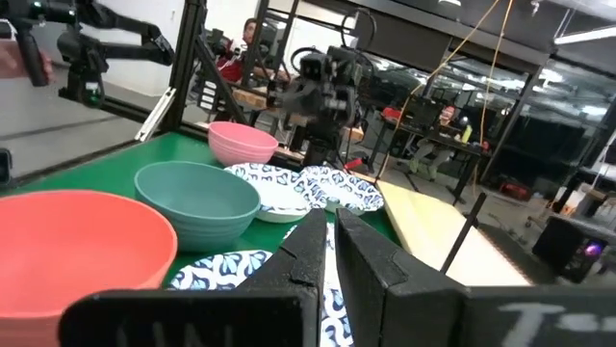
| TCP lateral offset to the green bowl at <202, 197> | 6in to the left |
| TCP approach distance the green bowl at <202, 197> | 12in |
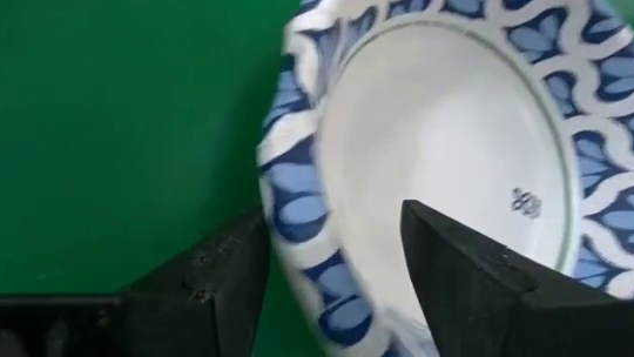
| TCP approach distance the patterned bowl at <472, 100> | 3in |
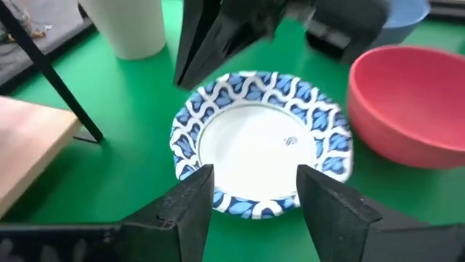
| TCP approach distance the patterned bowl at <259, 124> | 7in |
